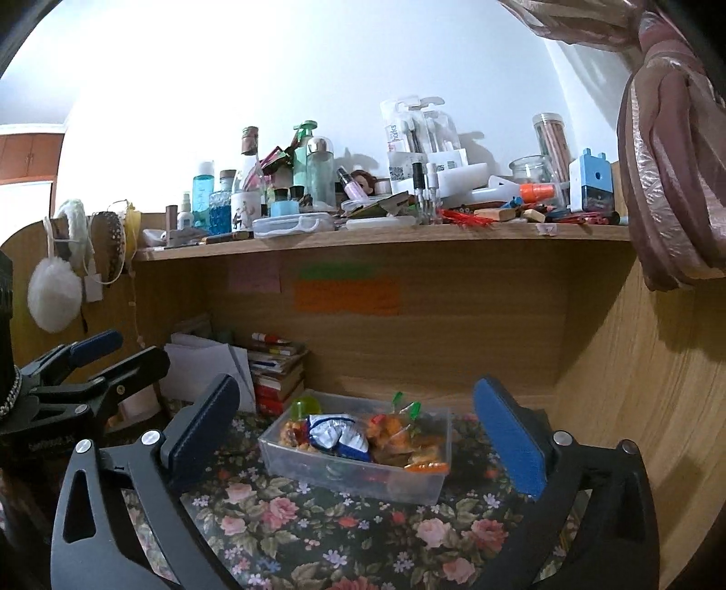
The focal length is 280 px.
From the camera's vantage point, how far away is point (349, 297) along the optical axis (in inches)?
20.27

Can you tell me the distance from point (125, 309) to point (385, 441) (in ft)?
1.65

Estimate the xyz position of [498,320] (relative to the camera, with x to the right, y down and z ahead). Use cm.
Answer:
(24.7, 3.3, 44.0)

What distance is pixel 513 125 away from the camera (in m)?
0.37

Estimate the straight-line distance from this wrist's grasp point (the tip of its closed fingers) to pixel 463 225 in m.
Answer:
0.18

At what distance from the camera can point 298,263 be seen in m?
0.53

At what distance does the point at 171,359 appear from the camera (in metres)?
0.47

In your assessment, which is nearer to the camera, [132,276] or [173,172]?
[132,276]

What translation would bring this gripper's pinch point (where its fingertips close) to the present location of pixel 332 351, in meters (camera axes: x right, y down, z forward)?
(-0.046, 0.062, 0.421)

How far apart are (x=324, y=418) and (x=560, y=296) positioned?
431mm

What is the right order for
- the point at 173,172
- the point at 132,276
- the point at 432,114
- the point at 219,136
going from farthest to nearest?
the point at 173,172 → the point at 219,136 → the point at 132,276 → the point at 432,114

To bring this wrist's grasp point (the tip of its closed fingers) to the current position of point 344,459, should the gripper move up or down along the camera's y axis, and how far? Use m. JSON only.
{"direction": "down", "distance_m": 0.157}

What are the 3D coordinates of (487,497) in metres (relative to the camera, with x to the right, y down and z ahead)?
(0.177, 0.263, 0.278)

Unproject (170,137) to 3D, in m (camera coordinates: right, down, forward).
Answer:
(-0.553, -0.490, 0.596)

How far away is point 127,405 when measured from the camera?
1.102ft

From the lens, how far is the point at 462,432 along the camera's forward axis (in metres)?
0.43

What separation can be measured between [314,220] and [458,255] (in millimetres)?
267

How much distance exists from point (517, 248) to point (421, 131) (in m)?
0.24

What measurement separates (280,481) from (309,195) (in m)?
0.40

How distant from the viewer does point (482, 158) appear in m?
0.41

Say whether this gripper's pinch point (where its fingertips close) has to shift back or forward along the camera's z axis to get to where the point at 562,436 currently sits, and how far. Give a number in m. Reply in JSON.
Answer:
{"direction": "back", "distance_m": 0.072}

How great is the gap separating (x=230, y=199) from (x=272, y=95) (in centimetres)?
33.6

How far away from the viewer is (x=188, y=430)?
0.211 feet

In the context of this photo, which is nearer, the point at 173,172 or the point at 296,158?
the point at 296,158

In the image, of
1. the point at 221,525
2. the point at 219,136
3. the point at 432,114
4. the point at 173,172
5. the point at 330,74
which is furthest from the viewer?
the point at 173,172

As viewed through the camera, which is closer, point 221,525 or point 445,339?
point 221,525

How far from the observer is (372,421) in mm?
330
